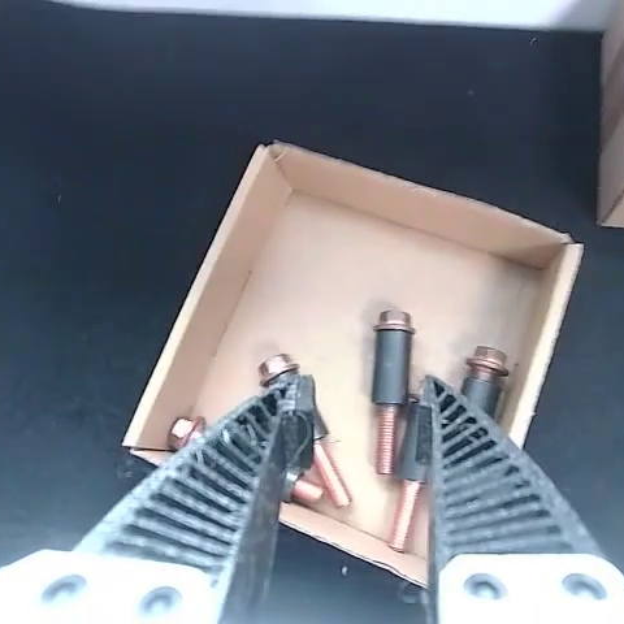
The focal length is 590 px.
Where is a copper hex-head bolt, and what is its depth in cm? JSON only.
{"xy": [395, 330], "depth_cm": 28.3}
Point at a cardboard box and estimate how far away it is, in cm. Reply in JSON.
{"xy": [325, 241], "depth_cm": 31.2}
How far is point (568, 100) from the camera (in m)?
0.319
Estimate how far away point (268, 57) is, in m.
0.348
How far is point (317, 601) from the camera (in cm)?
27.3
